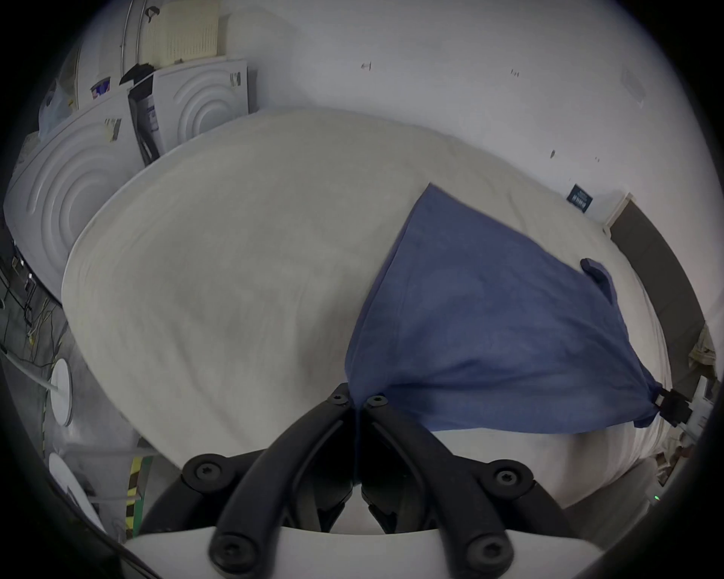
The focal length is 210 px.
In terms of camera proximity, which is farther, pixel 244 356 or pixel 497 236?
pixel 497 236

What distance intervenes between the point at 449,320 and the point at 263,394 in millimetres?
171

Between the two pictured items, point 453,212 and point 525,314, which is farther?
point 453,212

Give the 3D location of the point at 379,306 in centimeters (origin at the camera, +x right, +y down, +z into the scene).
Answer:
(1.5, 1.4, 19.1)

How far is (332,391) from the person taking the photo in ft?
0.485

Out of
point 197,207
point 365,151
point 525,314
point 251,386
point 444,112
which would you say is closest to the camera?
point 251,386

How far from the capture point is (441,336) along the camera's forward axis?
179mm

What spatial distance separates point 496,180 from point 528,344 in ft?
1.647

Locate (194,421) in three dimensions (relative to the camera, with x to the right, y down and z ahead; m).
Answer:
(-0.131, 0.102, 0.113)

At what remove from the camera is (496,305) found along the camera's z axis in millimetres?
208

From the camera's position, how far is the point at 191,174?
30.5 centimetres

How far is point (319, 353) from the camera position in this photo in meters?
0.164

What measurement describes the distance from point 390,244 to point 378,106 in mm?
971

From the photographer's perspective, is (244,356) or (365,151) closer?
(244,356)

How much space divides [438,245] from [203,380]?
0.283m

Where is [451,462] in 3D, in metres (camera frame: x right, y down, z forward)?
(0.026, 0.050, 0.046)

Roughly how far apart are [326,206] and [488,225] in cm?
24.8

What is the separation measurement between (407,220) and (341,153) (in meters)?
0.241

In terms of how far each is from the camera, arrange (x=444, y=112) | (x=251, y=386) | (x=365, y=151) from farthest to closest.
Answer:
(x=444, y=112) → (x=365, y=151) → (x=251, y=386)

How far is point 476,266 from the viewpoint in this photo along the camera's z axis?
0.235 meters

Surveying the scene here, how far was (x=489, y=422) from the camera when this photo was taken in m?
0.141

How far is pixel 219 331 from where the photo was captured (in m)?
0.159

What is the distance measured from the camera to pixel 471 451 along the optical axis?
0.131 m
